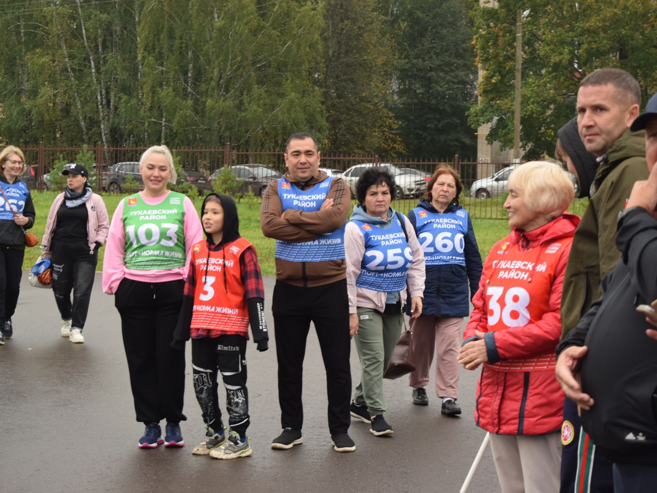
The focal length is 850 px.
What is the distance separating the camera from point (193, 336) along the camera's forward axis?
562 centimetres

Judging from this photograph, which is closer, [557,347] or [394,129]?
[557,347]

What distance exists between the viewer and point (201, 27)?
135 feet

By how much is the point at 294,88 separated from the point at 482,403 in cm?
3989

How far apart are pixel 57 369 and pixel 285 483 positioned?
3.84 m

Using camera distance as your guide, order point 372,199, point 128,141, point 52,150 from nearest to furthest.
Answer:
point 372,199 → point 52,150 → point 128,141

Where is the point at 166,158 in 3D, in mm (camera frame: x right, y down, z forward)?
(-1163, -631, 6133)

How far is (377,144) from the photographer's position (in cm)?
5464

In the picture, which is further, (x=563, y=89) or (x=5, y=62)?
(x=5, y=62)

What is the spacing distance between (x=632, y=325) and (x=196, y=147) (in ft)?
133

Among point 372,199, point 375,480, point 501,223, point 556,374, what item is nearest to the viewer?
point 556,374

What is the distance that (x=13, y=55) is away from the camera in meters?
45.8

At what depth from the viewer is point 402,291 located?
21.5ft

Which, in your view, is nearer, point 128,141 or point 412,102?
point 128,141

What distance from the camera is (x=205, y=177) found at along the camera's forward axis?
2641 centimetres

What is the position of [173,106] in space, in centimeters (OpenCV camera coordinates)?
(-748, -676, 4119)

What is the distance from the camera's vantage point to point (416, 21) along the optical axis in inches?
2371

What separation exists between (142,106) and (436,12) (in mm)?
24834

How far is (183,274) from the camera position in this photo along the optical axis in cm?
598

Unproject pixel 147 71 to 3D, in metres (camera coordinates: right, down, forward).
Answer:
(-8.82, -8.51, 41.49)

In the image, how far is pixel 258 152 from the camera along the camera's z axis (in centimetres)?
2618

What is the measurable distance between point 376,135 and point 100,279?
41602mm

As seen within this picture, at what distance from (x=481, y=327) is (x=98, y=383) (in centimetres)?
473
